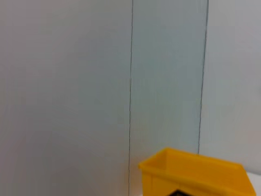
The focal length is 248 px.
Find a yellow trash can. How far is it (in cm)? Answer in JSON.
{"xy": [195, 173], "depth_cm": 60.6}
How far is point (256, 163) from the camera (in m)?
0.810
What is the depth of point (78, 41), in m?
0.445
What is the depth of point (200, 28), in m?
0.822
